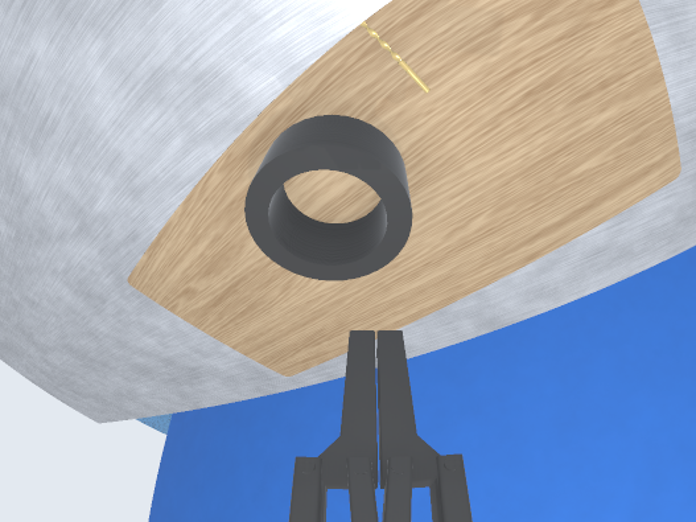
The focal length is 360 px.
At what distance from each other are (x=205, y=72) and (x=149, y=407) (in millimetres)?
702

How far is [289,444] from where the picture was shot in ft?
2.472

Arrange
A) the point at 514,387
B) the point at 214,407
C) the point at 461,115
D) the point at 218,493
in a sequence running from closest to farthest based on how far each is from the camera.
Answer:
the point at 461,115 < the point at 514,387 < the point at 218,493 < the point at 214,407

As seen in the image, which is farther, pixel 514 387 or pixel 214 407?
pixel 214 407

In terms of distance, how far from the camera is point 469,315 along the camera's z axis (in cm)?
36.0

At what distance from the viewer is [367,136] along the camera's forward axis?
0.208 meters

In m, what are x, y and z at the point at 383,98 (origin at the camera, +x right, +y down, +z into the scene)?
(0.022, -0.104, 0.211)

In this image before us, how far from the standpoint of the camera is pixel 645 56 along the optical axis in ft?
0.517

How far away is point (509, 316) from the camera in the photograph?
360 mm

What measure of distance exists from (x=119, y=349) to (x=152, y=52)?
0.453 m

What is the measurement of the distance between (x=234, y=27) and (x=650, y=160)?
1.086 feet

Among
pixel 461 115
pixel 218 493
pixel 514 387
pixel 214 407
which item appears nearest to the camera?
pixel 461 115

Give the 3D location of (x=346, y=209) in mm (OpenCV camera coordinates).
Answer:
(-1, -40, 274)

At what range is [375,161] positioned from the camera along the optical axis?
0.631 feet

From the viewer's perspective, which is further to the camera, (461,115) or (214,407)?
(214,407)

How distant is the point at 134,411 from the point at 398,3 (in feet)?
2.927

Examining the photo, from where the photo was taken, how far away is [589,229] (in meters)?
0.269

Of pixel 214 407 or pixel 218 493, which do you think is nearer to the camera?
pixel 218 493

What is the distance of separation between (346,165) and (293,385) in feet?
1.260

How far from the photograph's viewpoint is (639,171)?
22.2 centimetres

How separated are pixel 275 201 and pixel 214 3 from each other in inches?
5.54

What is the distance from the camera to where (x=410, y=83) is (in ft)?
0.666

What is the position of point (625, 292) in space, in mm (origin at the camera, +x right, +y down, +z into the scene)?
(520, 59, 523)
